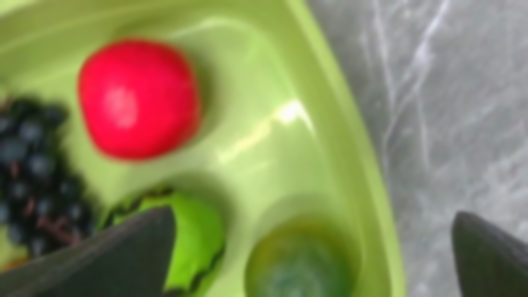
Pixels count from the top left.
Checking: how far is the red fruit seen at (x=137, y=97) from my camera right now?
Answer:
That's 28.4 cm.
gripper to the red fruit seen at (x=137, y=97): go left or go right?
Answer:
The red fruit seen at (x=137, y=97)? left.
